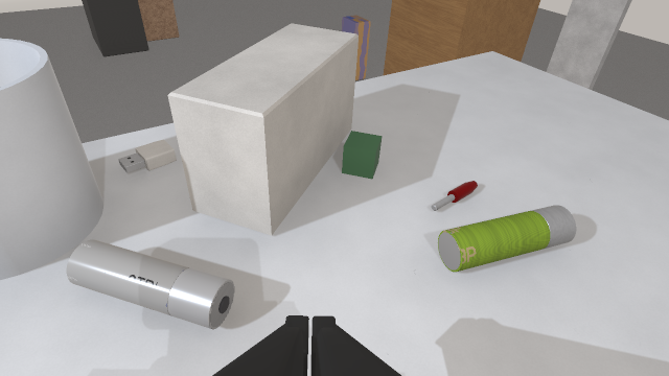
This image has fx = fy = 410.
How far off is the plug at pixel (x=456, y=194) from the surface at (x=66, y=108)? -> 8.4 inches
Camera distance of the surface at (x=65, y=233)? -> 8.0 inches
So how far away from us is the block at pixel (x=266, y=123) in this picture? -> 7.1 inches
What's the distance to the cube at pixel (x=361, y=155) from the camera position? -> 10.2 inches
